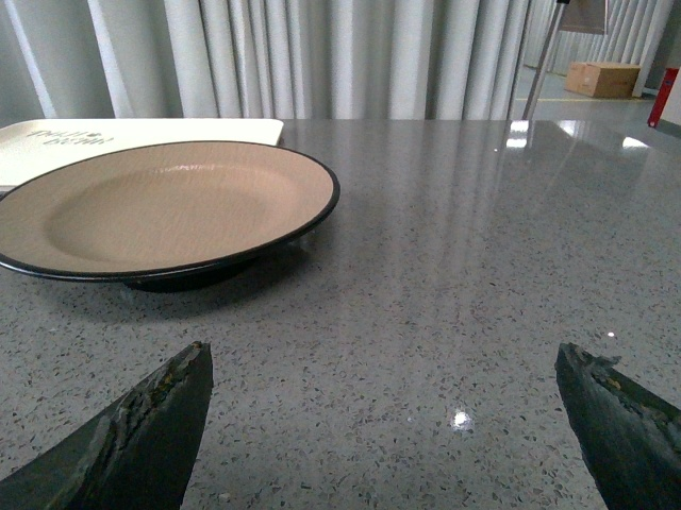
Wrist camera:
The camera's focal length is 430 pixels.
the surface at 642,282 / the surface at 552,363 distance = 12.1 cm
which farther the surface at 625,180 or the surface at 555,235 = The surface at 625,180
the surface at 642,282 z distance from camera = 28.3 cm
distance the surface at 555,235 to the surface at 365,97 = 46.1 cm
